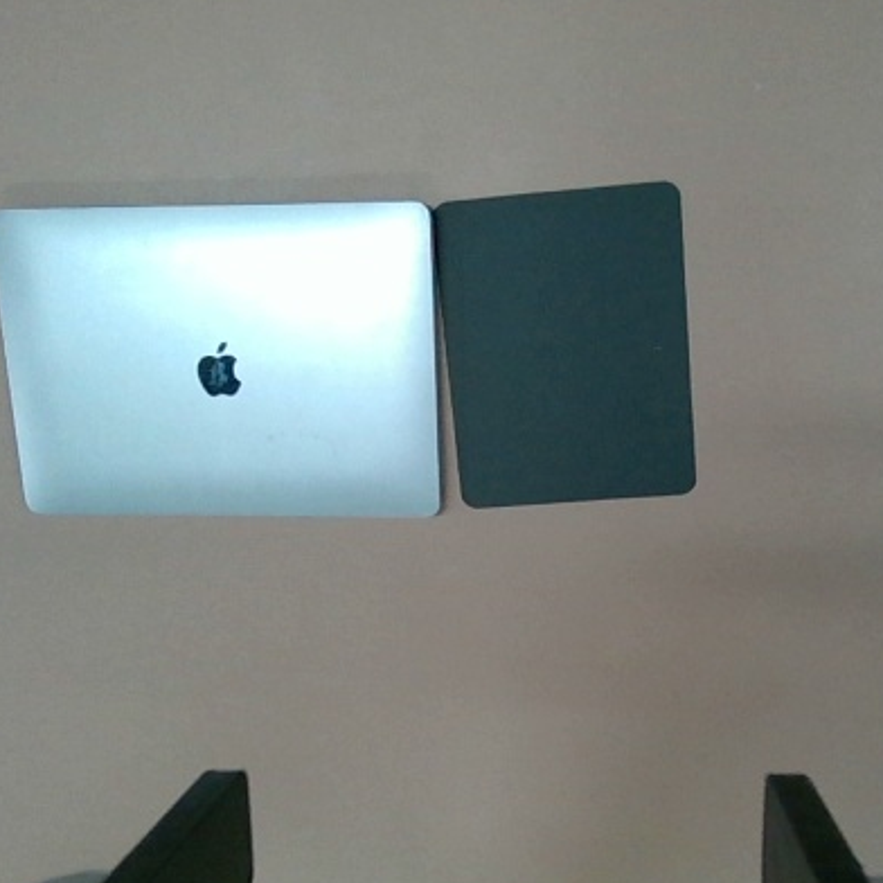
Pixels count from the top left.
Which side should I shove the silver laptop from, left or right, so it slides out of the frame across the closer side edge?
Answer:
Right
To set a cup down as far from the silver laptop as possible, which side of the image should it go on, left or right?
Answer:
Right
